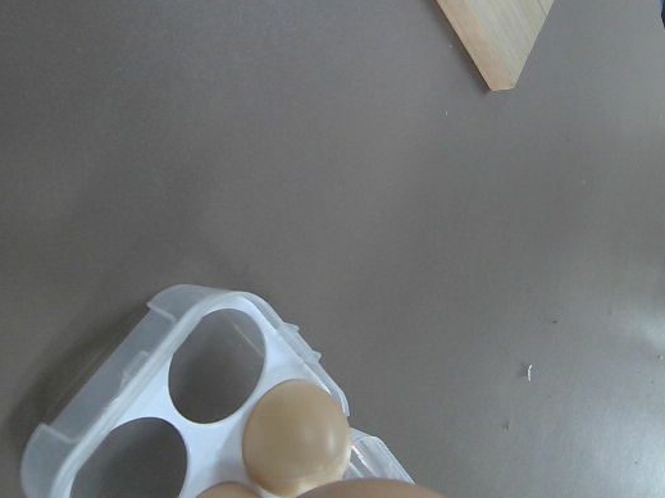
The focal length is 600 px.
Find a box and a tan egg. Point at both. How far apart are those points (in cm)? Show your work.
Box: at (177, 421), depth ≈ 20.1 cm
Tan egg: at (297, 439), depth ≈ 21.0 cm
Difference across the image ≈ 4.1 cm
Depth difference = 21.0 - 20.1 = 0.9 cm
Total distance = √(difference across the image² + depth difference²) = √(4.1² + 0.9²) = 4.2 cm
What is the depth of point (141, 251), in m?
0.224
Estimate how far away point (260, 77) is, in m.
0.259
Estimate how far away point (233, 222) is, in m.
0.254
